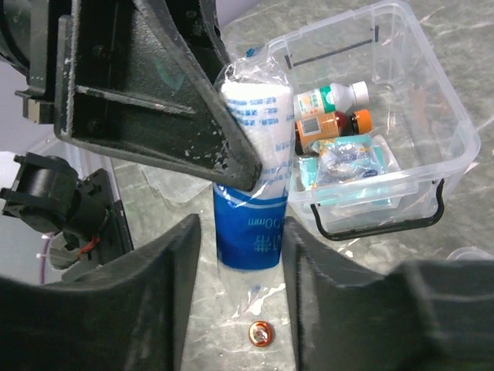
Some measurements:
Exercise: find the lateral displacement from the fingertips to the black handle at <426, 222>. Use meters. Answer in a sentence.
The TCP must translate sideways to align with the black handle at <426, 222>, by 0.154 m to the right.

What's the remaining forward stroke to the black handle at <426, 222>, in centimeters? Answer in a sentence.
Projected onto the approach axis, the distance from the fingertips to the black handle at <426, 222> comes to 5.9 cm.

